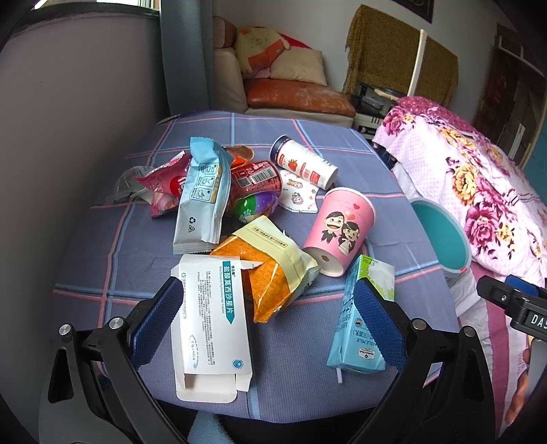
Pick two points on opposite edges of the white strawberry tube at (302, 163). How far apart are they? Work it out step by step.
Actual span ≈ 4.7 cm
Edges: (296, 175), (310, 150)
Span in pixels = √((310 - 296)² + (175 - 150)²) = 29 px
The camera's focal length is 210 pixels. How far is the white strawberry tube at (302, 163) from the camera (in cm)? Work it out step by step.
Depth = focal length · actual span / span in pixels = 210 · 4.7 / 29 = 34.0 cm
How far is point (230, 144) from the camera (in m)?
0.414
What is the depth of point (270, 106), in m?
0.997
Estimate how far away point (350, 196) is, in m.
0.227
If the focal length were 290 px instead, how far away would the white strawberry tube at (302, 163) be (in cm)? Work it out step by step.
Depth = focal length · actual span / span in pixels = 290 · 4.7 / 29 = 47.0 cm
